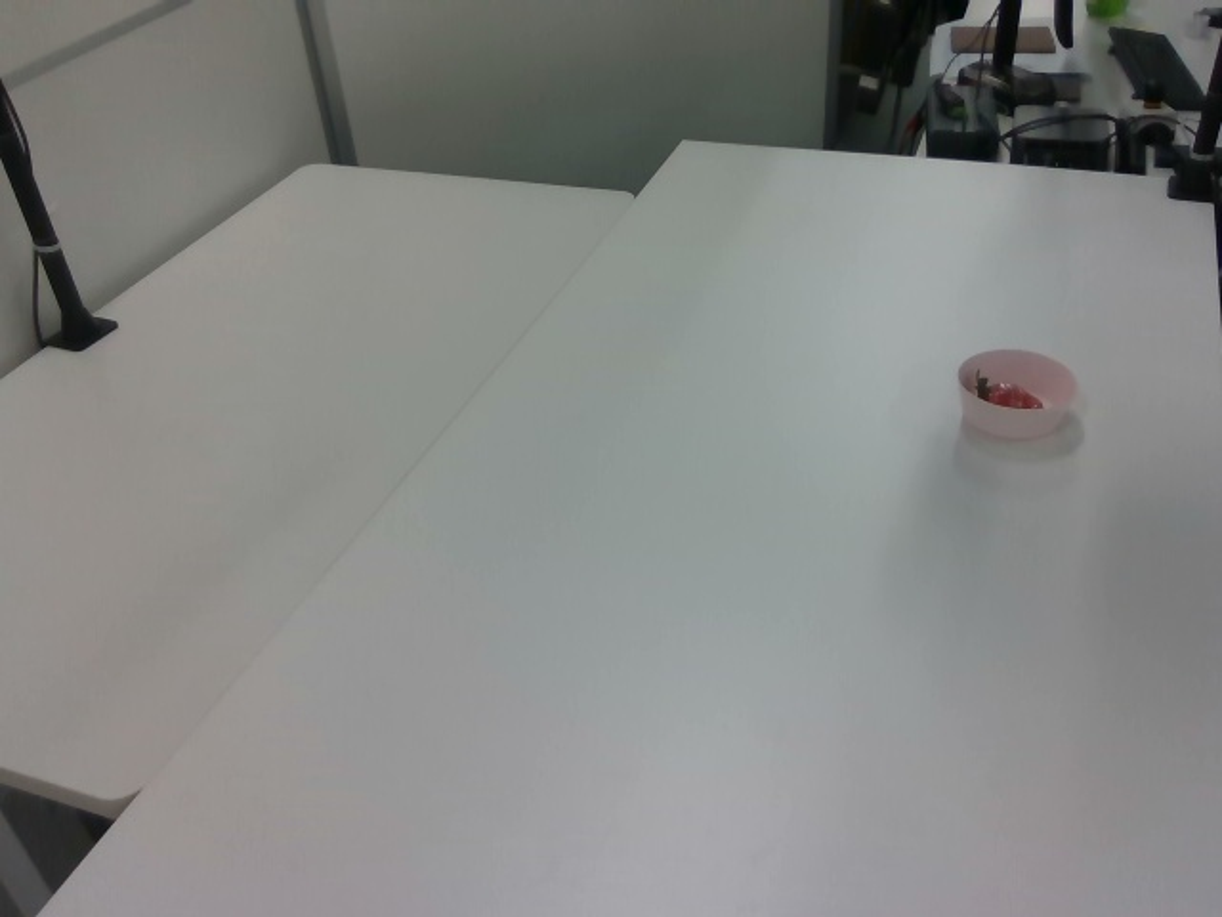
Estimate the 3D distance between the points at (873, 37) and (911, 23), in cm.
4.8
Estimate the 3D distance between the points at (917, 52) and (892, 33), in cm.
12.1
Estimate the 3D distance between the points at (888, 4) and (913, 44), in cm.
12.6
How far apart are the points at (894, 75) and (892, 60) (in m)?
0.104
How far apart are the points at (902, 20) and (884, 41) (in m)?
0.036
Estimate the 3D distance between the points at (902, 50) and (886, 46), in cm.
3.5
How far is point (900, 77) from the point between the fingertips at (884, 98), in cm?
4.4
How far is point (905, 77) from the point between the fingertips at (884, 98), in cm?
4.5
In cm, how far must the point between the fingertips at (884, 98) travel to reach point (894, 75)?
4.5
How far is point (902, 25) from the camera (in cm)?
103.1
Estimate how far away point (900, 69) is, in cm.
112.8
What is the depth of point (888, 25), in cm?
100.0
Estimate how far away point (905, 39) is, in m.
1.031
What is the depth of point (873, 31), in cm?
100.8
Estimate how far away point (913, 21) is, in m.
1.031
